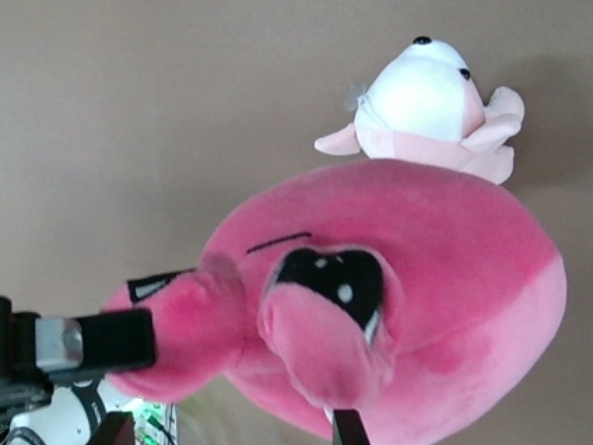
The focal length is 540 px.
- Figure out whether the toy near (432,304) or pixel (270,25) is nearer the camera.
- the toy near (432,304)
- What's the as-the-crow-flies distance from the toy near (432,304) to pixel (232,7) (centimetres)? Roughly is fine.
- I'd say 60 cm.
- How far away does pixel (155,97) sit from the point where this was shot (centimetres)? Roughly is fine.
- Looks like 83 cm.
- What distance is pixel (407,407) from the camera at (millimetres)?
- 214 mm or so.
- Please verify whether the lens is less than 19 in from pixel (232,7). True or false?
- False.
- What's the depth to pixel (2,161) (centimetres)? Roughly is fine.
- Close to 119 cm.
